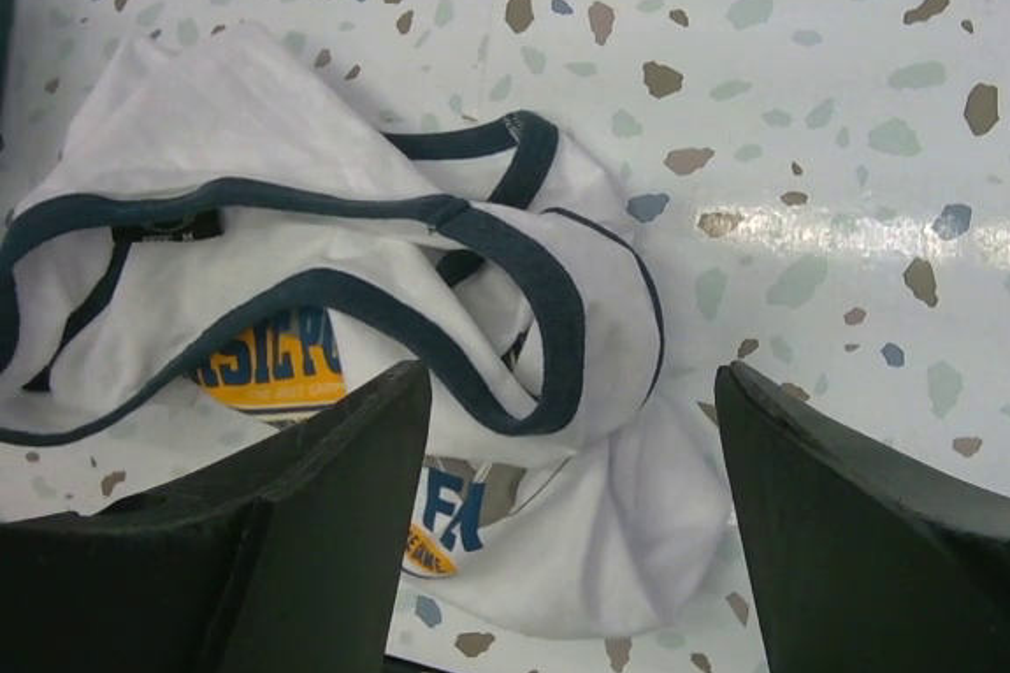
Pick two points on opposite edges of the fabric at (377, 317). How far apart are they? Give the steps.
Real size ~ 26.9 cm
Endpoints: (35, 189), (688, 434)
Size in the image = sqrt((688 - 35)**2 + (434 - 189)**2) = 697 px
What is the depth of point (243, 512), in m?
0.07
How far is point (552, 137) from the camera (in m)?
0.30
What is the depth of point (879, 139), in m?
0.28
